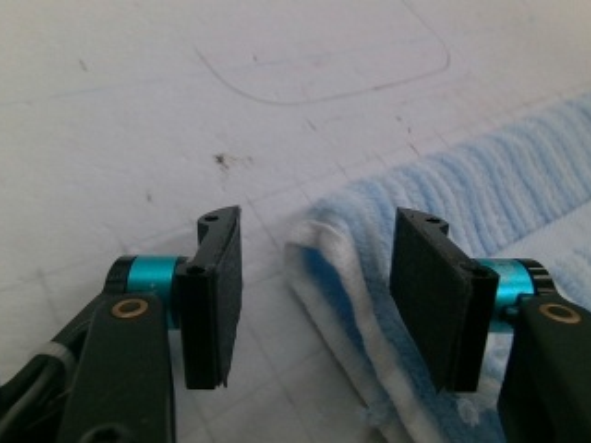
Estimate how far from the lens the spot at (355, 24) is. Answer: Around 20.9 cm.
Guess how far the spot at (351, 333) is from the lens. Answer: Around 9.8 cm.
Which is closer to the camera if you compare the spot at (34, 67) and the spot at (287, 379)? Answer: The spot at (287, 379).
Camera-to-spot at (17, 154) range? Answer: Around 10.9 cm.
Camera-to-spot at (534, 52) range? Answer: Around 26.7 cm.
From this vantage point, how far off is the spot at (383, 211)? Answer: Around 12.3 cm.
